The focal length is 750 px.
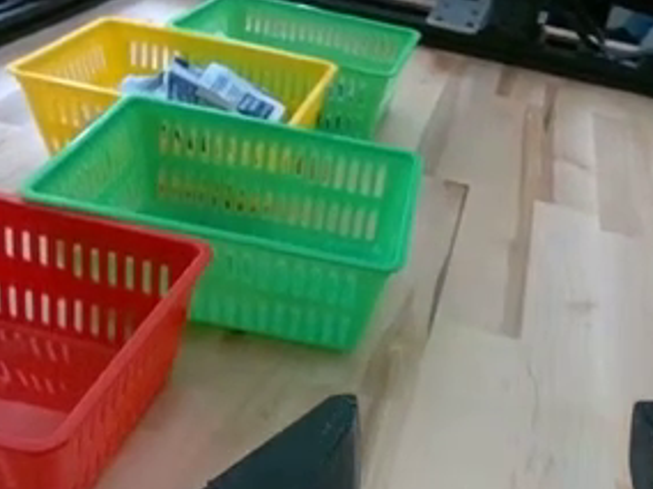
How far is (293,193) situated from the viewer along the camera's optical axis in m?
0.41

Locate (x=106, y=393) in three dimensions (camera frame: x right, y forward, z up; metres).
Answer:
(-0.068, 0.244, -0.048)

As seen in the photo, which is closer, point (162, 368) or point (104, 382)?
point (104, 382)

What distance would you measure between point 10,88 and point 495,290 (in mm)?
373

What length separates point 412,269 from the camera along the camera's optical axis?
0.41 meters

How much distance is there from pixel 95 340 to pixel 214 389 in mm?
57

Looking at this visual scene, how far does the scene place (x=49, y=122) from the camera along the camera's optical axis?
455 mm

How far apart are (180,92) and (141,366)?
0.23 meters

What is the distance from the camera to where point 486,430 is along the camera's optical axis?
312mm

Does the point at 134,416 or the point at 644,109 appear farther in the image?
the point at 644,109

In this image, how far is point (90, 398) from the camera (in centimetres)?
23.3

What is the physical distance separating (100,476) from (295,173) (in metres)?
0.19

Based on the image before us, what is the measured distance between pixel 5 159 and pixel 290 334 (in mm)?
235

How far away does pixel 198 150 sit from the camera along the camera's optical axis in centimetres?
41.3

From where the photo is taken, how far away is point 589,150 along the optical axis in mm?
572

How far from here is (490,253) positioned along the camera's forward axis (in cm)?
43.2

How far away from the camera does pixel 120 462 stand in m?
0.29

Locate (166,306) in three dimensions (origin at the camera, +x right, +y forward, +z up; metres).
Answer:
(-0.055, 0.273, -0.022)

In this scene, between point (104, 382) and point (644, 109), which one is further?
point (644, 109)

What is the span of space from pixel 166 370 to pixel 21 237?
7.9 centimetres

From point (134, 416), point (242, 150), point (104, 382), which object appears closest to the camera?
point (104, 382)

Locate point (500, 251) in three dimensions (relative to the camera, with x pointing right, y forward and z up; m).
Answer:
(0.104, 0.435, -0.004)

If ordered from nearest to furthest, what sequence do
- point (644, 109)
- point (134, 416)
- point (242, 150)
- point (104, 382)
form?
point (104, 382)
point (134, 416)
point (242, 150)
point (644, 109)
